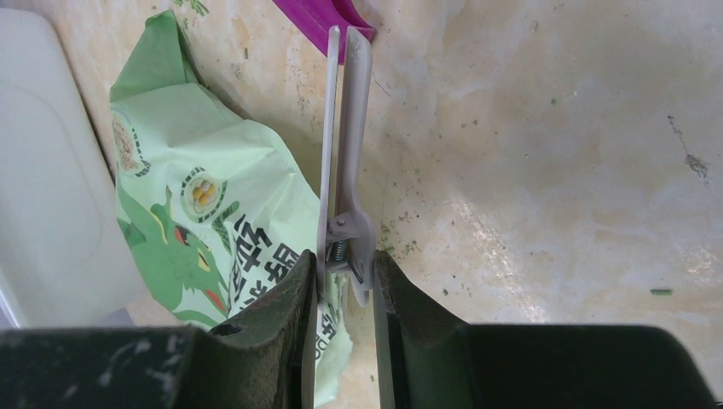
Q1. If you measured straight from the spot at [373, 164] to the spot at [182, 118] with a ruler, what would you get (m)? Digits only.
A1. 0.129

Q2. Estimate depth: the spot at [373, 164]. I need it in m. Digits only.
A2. 0.202

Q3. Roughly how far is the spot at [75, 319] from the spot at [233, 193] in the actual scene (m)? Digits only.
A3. 0.372

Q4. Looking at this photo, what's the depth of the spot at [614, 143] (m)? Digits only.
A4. 0.130

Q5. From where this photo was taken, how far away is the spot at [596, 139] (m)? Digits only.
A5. 0.133

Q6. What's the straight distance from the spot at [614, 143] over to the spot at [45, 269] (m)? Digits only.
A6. 0.536

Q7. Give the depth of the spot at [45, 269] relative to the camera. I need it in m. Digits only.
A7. 0.411

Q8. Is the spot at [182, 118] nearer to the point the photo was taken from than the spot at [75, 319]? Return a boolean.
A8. true

